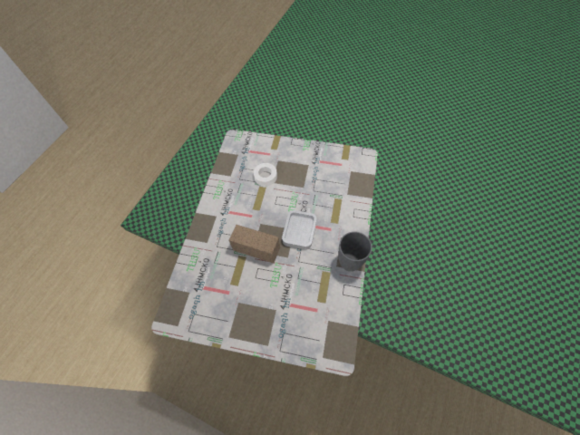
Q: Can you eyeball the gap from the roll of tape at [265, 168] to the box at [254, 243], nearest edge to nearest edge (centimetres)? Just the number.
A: 13.8
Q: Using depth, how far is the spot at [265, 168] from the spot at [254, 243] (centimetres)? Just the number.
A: 22.2
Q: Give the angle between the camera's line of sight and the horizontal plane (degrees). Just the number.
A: 61
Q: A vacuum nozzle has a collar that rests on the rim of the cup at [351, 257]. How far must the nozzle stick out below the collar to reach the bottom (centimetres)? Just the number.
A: 8.0
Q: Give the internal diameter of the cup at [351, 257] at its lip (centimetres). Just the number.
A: 5.7
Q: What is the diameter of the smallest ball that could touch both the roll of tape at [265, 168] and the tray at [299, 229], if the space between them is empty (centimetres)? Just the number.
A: 9.6
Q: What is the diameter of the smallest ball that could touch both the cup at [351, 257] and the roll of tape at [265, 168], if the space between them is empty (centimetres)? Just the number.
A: 23.6
